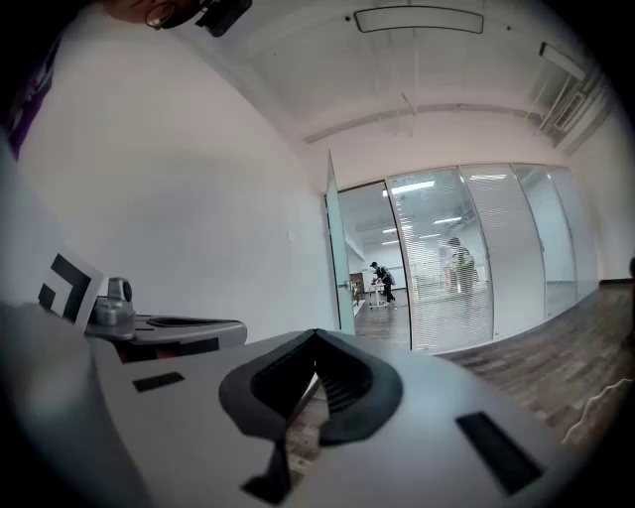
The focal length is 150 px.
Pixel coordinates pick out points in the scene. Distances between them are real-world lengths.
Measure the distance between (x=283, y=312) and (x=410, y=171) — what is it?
2208 millimetres

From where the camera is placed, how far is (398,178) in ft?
5.662

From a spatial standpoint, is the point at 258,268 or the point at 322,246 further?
the point at 322,246

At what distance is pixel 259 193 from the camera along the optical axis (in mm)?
918

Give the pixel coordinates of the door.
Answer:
(337, 261)

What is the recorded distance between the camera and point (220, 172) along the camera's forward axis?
645mm

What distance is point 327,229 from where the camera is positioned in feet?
6.831

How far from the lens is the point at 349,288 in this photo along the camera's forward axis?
3.595 feet

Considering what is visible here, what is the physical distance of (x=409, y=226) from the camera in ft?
5.356

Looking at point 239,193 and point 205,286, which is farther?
point 239,193

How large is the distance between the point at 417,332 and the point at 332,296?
1150 millimetres

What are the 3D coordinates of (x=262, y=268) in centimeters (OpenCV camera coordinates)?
(-33.1, 9.2, 86.0)

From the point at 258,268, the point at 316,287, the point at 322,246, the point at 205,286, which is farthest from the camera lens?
the point at 322,246

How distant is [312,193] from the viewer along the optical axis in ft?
5.970

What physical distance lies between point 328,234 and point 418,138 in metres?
1.992

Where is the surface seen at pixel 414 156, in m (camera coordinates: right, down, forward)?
(1.334, -1.340, 1.647)

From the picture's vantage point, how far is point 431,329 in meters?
1.402

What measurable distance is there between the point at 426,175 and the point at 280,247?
2021 mm
